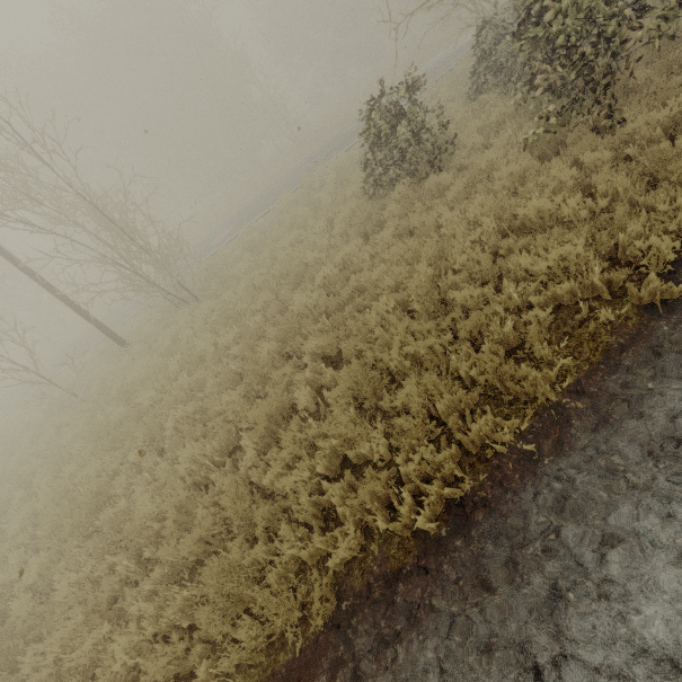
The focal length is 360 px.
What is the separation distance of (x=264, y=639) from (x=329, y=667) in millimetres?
688

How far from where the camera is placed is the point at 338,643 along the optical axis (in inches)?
137

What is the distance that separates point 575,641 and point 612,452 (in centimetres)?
154

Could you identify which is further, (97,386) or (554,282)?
(97,386)

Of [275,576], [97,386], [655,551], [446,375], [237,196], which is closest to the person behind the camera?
[655,551]

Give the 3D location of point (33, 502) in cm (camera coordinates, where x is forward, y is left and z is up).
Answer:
(904, 757, -396)

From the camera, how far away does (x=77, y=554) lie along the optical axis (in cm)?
634

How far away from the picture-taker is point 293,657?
3.60m

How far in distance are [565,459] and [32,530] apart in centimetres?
1078

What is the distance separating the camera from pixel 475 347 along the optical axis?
15.6 feet

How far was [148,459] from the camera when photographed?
733 cm

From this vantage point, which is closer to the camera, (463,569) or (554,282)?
(463,569)

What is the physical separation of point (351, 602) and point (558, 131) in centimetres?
891

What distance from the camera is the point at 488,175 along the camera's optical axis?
25.9ft

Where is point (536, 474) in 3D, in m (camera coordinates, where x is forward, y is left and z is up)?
(3.49, -1.89, -1.29)

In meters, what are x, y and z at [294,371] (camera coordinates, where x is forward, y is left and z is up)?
(6.92, 0.88, -0.58)

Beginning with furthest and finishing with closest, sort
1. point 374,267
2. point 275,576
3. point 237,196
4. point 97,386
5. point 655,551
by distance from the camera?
point 237,196 → point 97,386 → point 374,267 → point 275,576 → point 655,551

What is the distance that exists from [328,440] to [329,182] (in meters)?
12.6

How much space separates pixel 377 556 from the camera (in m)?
3.80

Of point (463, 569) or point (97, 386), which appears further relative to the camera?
point (97, 386)

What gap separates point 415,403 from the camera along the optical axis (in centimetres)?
444

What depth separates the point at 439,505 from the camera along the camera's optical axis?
3.67 metres
